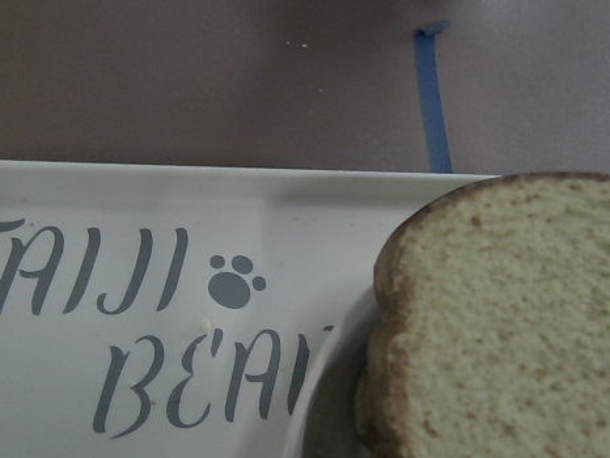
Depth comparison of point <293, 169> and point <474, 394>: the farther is point <293, 169>.
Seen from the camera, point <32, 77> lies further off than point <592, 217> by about 0.04 m.
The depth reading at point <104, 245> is 0.19 m.
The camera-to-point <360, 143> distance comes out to 0.24 m.
